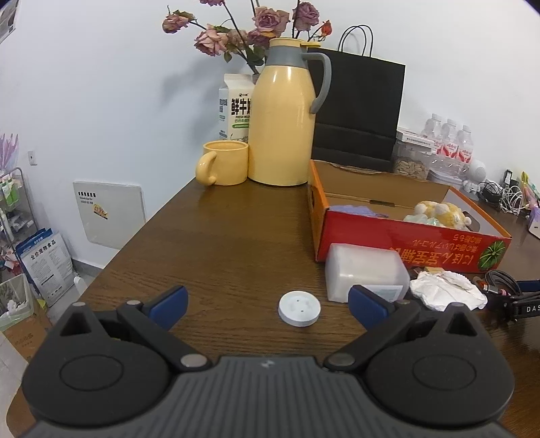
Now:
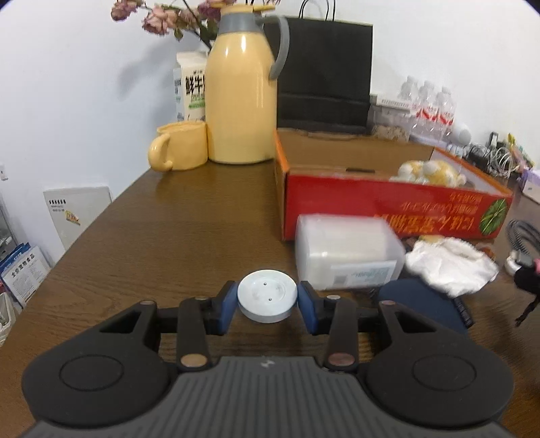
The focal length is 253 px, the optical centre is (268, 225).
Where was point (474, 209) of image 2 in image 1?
[474, 248]
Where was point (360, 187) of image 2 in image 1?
[381, 225]
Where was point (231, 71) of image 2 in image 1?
[276, 102]
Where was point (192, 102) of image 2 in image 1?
[236, 122]
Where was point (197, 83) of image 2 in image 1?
[242, 105]
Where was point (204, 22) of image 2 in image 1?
[251, 46]
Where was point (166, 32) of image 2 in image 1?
[217, 54]
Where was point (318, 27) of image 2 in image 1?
[355, 63]
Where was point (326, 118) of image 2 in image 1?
[355, 150]
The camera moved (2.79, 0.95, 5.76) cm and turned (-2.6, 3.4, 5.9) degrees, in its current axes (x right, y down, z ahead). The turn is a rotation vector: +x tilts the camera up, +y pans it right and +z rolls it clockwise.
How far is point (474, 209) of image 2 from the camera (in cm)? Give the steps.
Match in image 1: (474, 248)
Lens distortion: too large to triangulate
Depth by eye ≈ 22.9 cm
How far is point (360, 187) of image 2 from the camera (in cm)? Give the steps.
Match in image 1: (381, 225)
Lens distortion: too large to triangulate
Depth by eye ≈ 21.7 cm
